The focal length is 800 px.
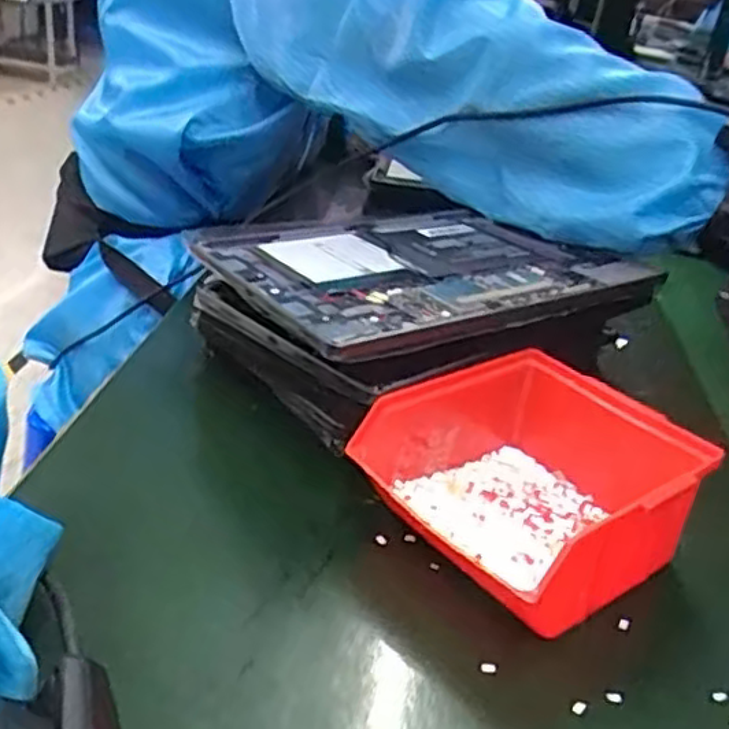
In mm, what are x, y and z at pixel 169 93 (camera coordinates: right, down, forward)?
(-179, -249, 732)

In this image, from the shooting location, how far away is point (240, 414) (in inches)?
19.35

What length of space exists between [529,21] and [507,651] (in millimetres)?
420

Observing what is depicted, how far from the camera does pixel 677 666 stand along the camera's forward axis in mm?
343

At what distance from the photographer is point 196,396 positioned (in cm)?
52.6

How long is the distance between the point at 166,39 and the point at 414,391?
19.41 inches

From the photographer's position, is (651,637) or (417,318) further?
(417,318)

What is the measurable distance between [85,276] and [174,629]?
0.56 meters

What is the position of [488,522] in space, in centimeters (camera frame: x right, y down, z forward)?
(6.2, 8.0, 40.3)

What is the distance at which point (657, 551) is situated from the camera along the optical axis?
1.221 feet

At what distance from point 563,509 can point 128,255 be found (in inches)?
21.23

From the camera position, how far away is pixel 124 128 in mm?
731

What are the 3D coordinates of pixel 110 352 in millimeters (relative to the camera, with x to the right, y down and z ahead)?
(-257, -12, 805)

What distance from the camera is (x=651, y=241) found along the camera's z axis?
0.53 metres

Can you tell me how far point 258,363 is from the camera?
0.47 meters

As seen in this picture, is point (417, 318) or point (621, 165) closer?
point (417, 318)

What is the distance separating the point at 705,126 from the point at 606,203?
0.08m

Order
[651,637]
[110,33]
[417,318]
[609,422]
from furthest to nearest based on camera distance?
[110,33], [609,422], [417,318], [651,637]

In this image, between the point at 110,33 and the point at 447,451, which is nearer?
the point at 447,451

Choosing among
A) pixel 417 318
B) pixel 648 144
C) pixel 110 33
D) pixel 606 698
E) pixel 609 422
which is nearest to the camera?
pixel 606 698

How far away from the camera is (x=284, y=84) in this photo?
657 millimetres

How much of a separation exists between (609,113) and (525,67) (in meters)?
0.07

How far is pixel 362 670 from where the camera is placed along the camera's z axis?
1.053 ft
